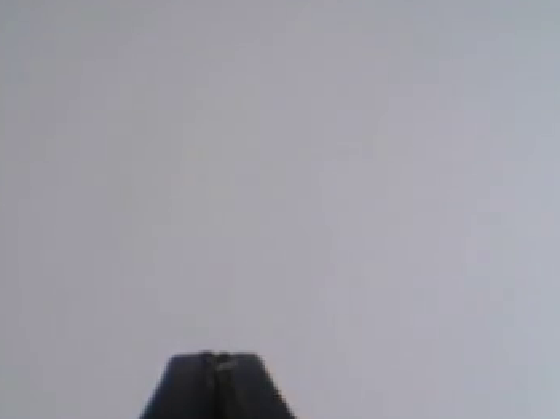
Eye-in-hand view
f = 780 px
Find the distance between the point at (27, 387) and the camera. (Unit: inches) approx. 16.7 in
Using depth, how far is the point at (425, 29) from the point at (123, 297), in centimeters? approx. 22.8 cm
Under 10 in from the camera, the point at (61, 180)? nope
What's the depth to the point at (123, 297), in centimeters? approx. 43.0 cm
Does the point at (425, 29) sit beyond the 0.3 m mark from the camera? yep
